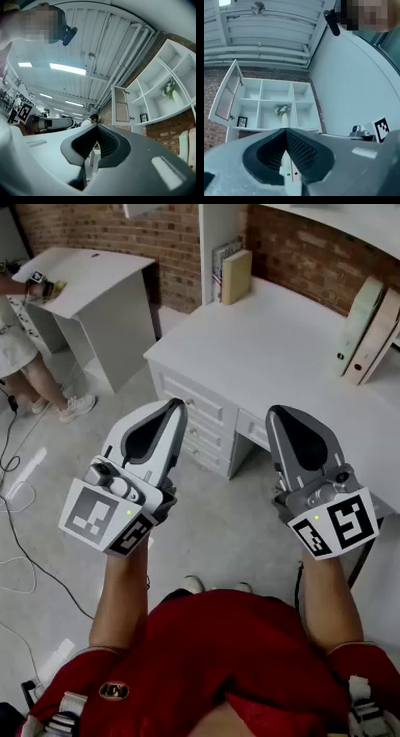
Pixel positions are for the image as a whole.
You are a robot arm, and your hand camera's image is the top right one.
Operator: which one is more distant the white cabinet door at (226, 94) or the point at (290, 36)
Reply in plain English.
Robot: Looks like the point at (290, 36).
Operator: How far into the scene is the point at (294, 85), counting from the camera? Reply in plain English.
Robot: I'd say 110.1 cm.
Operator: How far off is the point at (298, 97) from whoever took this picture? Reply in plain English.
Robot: Approximately 123.9 cm.
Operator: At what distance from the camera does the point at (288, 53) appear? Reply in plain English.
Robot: It's 120.8 cm away.
